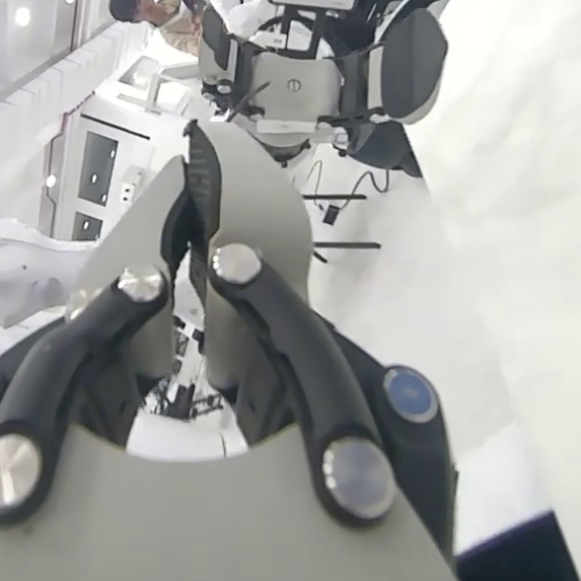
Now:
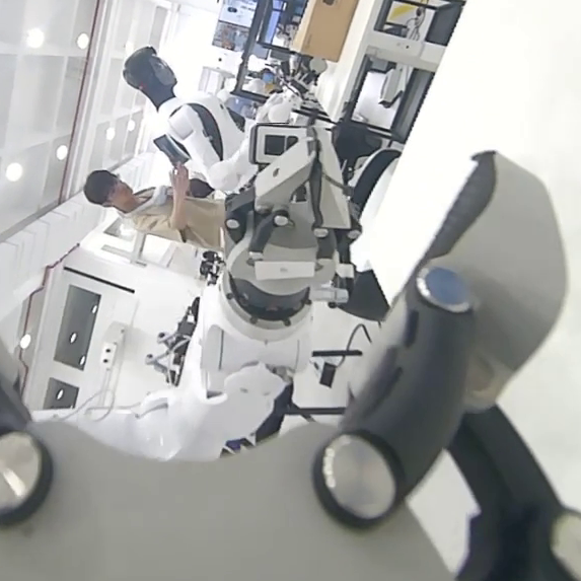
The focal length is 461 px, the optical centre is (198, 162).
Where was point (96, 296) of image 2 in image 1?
[114, 142]
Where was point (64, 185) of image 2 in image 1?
[75, 30]
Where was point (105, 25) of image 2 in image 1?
out of view
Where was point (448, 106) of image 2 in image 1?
out of view
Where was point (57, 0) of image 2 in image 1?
out of view
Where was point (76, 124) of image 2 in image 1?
out of view
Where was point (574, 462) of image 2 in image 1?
out of view
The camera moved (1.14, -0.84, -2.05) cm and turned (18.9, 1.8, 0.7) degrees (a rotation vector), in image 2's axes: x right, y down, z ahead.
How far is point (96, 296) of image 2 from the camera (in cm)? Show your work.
Match in image 1: (114, 142)
Lens distortion: small
Corrected for the turn = (114, 142) rotated by (-18.9, -1.8, -0.7) degrees = (96, 299)
Shift in y = 299 - 296 = 3 px, too small to triangulate
Estimated depth: about 569.9 cm
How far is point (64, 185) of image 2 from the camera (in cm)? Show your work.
Match in image 1: (75, 30)
Lens distortion: small
Corrected for the turn = (75, 30) rotated by (-18.9, -1.8, -0.7) degrees = (63, 187)
Shift in y = 187 - 185 = 2 px, too small to triangulate
Estimated depth: about 624.8 cm
